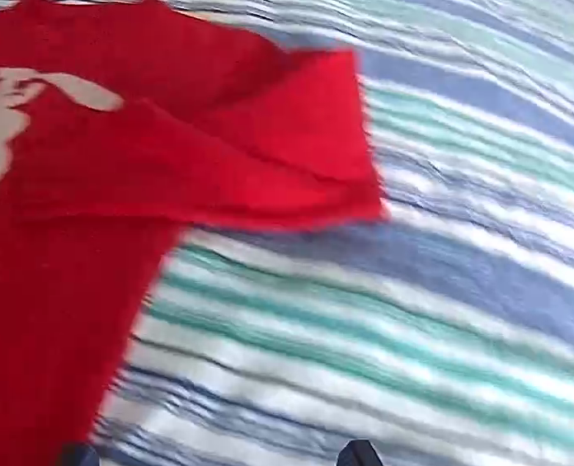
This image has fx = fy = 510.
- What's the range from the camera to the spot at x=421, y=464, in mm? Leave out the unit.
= 231
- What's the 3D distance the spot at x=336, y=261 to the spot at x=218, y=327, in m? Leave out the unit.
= 0.081
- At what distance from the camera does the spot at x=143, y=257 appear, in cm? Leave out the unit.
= 28.2
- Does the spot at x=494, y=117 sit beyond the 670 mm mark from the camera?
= No.
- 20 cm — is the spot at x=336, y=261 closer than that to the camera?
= No.
